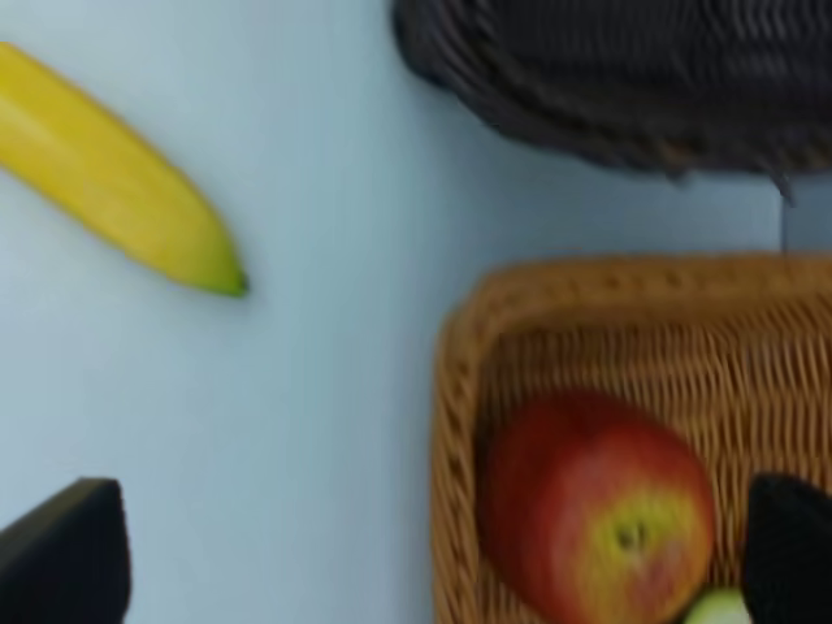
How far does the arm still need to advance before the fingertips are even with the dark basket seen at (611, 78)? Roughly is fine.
It's 0.23 meters.
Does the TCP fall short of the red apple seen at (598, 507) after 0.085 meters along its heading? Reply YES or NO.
YES
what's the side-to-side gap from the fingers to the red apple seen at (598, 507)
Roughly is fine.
I'd say 0.05 meters to the right.
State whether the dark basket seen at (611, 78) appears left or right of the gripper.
Right, I think.
